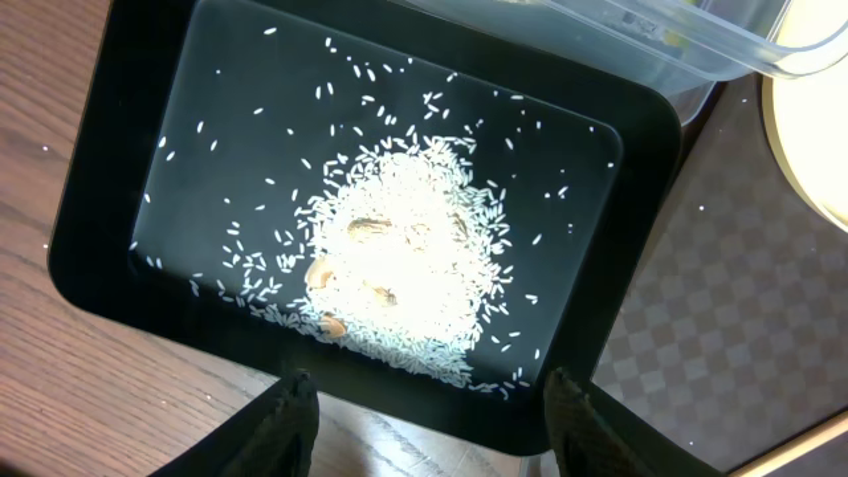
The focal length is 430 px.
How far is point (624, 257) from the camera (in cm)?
21.2
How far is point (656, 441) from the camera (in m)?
0.061
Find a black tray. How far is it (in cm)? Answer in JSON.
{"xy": [581, 100], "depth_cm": 22.0}
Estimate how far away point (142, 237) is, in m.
0.246
